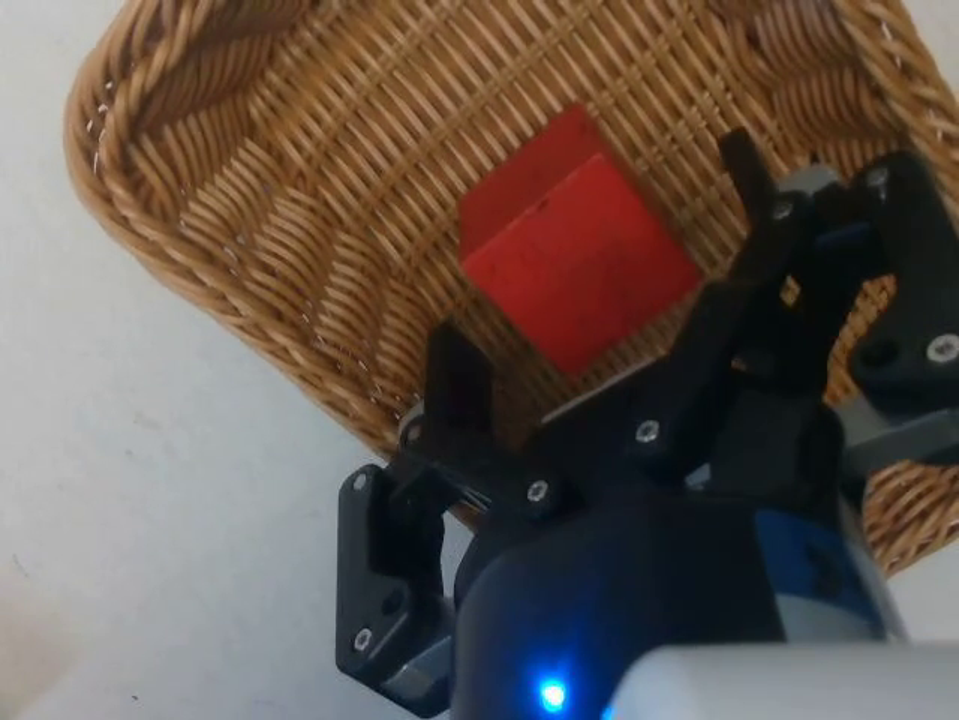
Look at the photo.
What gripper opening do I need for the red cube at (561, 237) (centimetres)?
4.9 centimeters.
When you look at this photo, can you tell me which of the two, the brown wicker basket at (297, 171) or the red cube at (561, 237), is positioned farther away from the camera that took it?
The brown wicker basket.
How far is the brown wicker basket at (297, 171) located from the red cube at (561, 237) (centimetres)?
9.7 centimeters.
